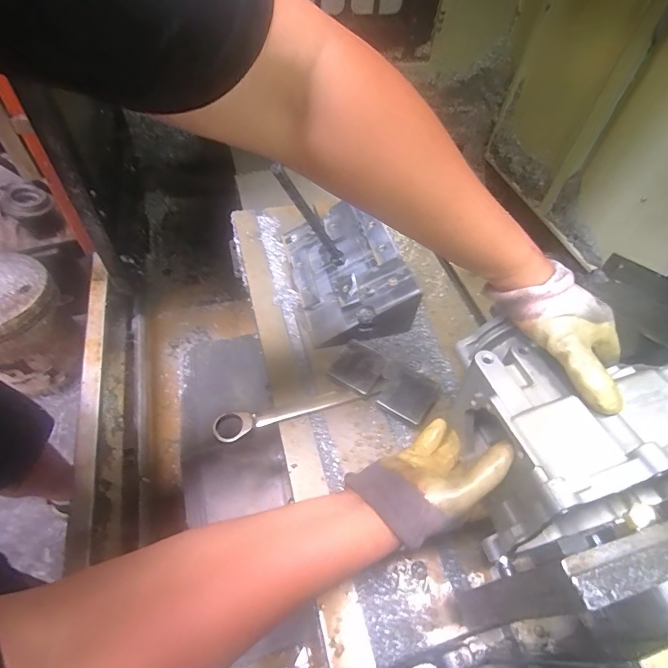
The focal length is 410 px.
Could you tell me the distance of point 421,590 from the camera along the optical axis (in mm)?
468

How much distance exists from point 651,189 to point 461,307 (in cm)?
88.6

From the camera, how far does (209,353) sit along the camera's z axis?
99.4 centimetres

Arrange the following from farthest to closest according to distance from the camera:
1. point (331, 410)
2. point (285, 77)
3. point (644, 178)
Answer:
point (644, 178)
point (331, 410)
point (285, 77)

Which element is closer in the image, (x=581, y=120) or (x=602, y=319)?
(x=602, y=319)

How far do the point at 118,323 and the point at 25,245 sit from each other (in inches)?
24.44

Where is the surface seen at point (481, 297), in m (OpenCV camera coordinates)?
(0.268, -0.067, 0.745)

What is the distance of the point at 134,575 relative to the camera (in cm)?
28.3

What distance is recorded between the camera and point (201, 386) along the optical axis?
3.035ft

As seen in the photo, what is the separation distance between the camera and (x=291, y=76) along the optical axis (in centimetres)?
26.4

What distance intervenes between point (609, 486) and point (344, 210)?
591mm

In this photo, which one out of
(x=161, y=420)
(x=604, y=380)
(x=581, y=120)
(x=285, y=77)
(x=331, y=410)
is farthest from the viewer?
(x=581, y=120)

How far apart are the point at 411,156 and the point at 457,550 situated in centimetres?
44.0

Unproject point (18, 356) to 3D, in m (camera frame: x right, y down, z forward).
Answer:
(-0.904, 0.063, 1.175)

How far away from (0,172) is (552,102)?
2.594 meters

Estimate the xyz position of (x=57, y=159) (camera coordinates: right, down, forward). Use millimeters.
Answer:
(-475, -300, 705)

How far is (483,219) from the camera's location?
0.346 meters

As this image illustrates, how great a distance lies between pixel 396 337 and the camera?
0.682 meters

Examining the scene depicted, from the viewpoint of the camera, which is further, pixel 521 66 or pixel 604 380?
pixel 521 66

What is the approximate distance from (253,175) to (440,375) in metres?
0.706

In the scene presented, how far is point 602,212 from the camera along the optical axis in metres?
1.322

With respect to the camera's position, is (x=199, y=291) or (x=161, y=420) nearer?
(x=161, y=420)

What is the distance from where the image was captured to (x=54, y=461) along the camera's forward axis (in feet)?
3.071
